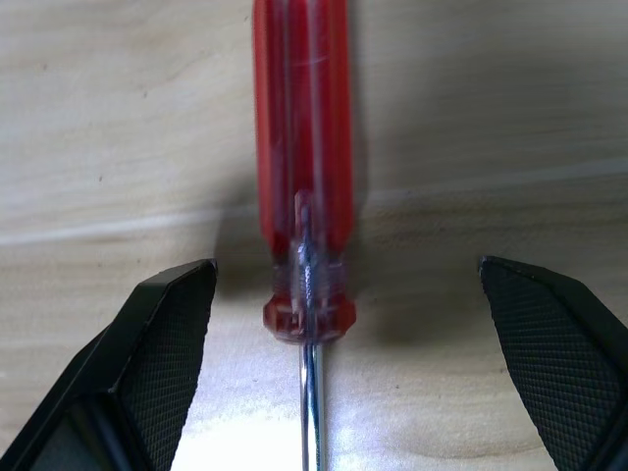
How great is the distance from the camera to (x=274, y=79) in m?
0.093

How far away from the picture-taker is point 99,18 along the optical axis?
0.112 m

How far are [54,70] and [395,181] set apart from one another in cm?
10.5

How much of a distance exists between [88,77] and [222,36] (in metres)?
0.042

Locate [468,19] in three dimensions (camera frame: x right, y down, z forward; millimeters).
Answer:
(42, -59, 103)

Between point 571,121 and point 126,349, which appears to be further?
point 571,121

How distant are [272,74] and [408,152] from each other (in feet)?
0.133

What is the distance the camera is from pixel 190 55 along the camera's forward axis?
0.108m

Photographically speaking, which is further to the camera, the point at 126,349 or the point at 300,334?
the point at 300,334

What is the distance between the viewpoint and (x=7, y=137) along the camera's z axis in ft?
0.372

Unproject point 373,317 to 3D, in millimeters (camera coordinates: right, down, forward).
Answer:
(16, 22, 104)

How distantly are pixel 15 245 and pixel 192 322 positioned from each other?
0.228ft

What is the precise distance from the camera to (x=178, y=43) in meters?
0.108

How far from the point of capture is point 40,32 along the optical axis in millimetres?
113

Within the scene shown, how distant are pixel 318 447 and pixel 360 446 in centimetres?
1.2

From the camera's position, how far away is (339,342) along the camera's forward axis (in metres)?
0.103

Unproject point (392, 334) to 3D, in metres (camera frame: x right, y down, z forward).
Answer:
(0.021, 0.027, 0.103)

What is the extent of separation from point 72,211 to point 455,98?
4.46 inches

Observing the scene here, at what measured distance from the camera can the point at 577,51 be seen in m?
0.101

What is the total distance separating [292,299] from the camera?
0.305ft
